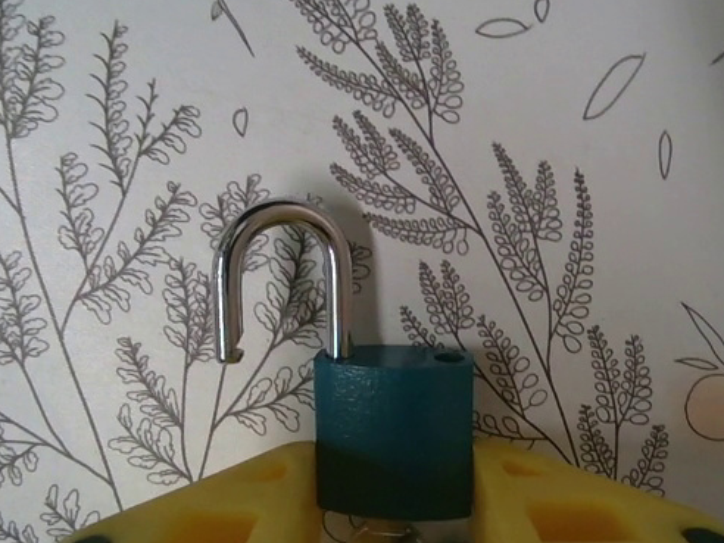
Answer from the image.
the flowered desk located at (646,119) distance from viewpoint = 88 mm.
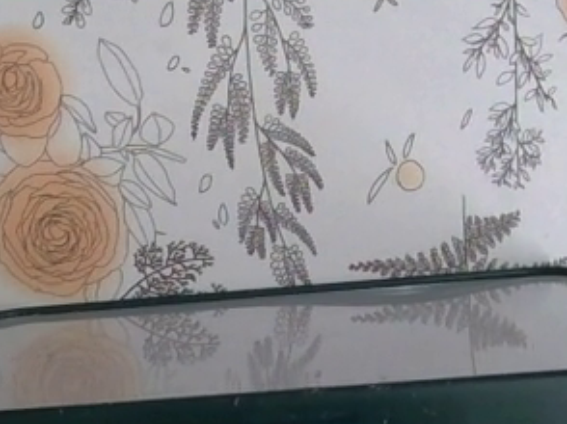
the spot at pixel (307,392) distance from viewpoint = 94 mm.
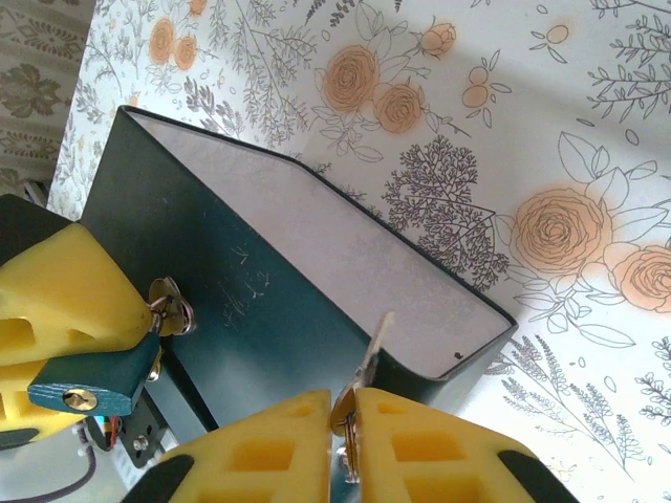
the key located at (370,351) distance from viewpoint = 103 mm.
